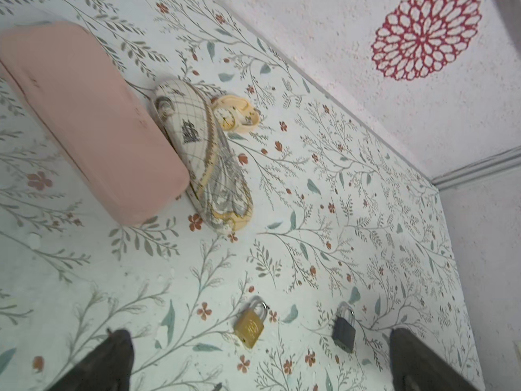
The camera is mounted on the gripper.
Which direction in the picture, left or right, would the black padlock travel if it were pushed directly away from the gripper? right
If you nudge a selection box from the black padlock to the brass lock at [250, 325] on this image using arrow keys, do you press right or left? left
